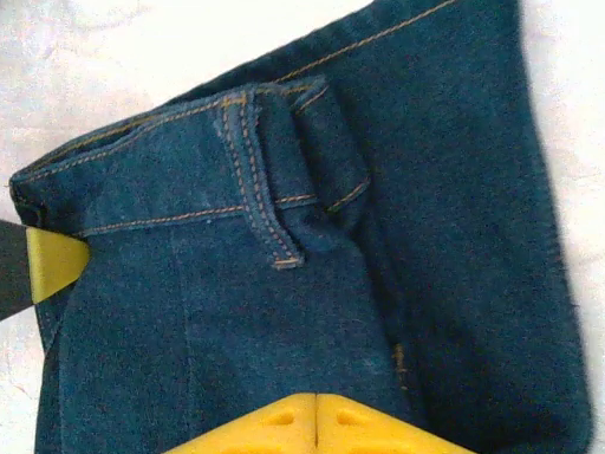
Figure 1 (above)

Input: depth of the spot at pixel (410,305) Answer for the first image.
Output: 16.8 cm.
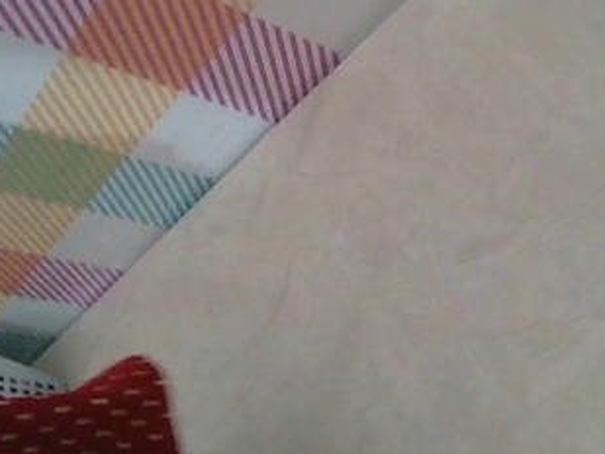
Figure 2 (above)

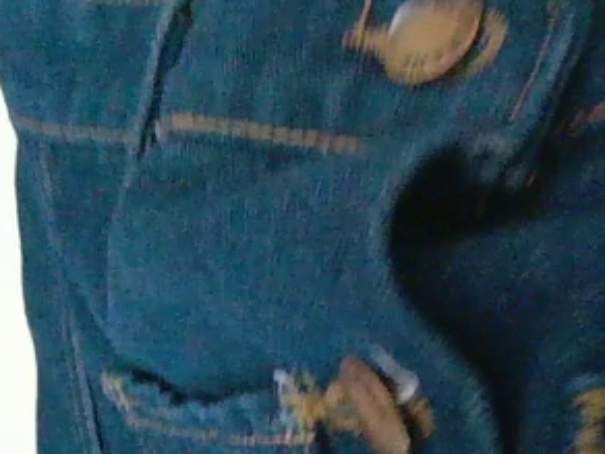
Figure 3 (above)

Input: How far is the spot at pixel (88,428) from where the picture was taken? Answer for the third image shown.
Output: 25.6 cm.
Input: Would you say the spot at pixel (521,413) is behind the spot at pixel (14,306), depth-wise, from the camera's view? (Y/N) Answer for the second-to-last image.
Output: N.
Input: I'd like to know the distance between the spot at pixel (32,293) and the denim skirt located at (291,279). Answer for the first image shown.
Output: 12.8 cm.
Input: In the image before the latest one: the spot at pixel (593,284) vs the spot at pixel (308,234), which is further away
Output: The spot at pixel (308,234).
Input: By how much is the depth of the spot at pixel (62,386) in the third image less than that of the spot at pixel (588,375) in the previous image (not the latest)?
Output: 7.9 cm.
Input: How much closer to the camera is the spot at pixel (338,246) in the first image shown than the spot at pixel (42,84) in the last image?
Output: 7.3 cm.
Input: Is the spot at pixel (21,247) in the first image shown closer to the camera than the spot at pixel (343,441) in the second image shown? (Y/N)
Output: Y.
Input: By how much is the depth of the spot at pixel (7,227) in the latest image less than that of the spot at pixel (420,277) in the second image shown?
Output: 13.1 cm.
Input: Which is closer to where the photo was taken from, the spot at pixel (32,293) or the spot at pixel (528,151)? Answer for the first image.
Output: The spot at pixel (528,151).
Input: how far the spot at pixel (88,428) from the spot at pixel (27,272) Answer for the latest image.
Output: 5.6 cm.
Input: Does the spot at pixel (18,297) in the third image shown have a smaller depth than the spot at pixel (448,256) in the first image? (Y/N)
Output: N.
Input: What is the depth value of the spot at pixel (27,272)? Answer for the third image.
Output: 27.7 cm.
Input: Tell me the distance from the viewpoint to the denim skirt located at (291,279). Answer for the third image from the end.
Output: 16.6 cm.
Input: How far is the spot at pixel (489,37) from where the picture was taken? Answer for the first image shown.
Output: 16.4 cm.
